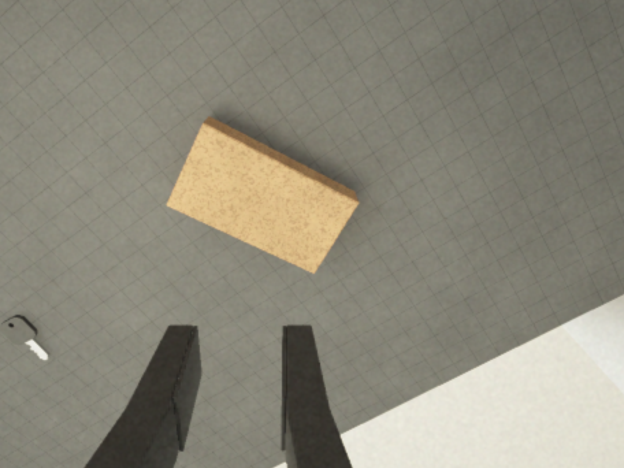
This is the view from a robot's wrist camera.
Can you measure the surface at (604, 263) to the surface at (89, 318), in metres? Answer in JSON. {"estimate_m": 0.363}
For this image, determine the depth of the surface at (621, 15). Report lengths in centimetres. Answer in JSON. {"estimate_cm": 25.4}
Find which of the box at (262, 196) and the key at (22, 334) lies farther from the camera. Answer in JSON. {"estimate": "key"}
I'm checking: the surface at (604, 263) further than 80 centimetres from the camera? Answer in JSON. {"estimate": false}
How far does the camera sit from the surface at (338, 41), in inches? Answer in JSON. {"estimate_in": 9.9}
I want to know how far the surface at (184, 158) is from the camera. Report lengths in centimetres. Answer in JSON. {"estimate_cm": 27.5}
